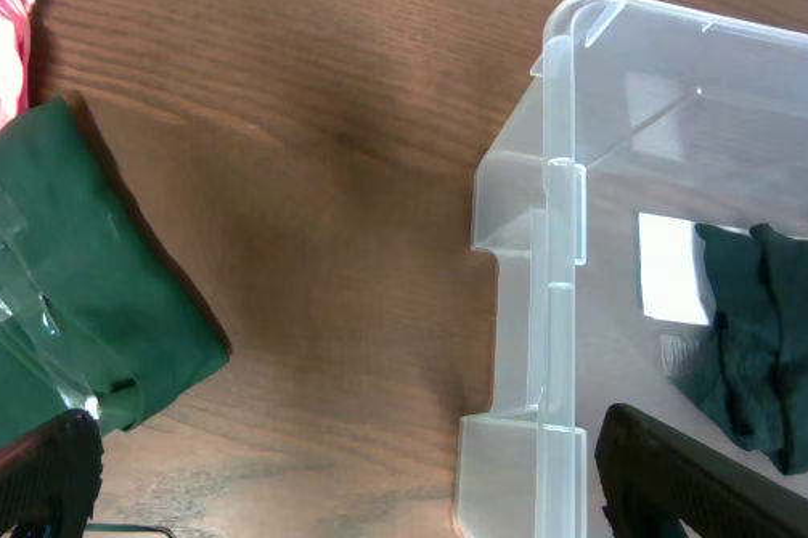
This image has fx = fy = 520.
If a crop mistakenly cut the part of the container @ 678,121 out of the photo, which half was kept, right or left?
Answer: left
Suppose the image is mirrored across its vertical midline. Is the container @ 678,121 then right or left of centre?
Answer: left
